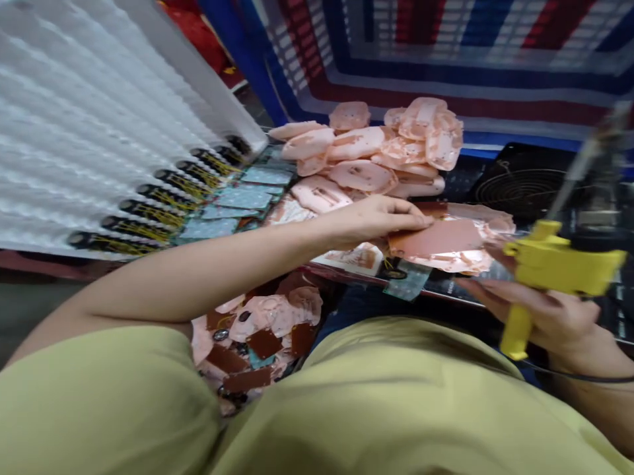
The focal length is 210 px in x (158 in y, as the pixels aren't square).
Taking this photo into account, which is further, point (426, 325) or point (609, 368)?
point (426, 325)

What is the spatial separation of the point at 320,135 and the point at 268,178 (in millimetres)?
122

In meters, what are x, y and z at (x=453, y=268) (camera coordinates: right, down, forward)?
(0.169, 0.051, 0.228)

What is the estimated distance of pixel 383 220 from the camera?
0.169m

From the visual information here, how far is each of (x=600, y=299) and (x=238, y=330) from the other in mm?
625

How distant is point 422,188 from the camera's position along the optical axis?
305 millimetres

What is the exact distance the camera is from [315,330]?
1.670ft

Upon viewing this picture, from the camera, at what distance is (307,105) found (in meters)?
0.462

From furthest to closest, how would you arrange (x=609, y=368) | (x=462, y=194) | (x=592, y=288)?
(x=462, y=194), (x=609, y=368), (x=592, y=288)

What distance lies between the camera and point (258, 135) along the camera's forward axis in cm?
42.7

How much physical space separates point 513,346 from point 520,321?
1.32 inches

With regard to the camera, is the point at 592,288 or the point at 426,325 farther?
the point at 426,325

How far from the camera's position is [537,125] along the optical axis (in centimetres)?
28.4

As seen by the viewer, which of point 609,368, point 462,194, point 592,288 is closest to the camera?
point 592,288

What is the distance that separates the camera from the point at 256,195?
35.7cm

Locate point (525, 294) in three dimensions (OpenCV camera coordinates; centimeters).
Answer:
(12.7, 4.8, 10.1)

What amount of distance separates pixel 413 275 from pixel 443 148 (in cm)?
25.3

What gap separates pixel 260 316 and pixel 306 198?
0.349 metres

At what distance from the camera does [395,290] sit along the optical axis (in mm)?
265

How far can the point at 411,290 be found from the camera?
25.8 cm

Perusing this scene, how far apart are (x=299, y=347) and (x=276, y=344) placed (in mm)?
48

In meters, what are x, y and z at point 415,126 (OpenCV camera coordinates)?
(0.158, -0.238, 0.308)
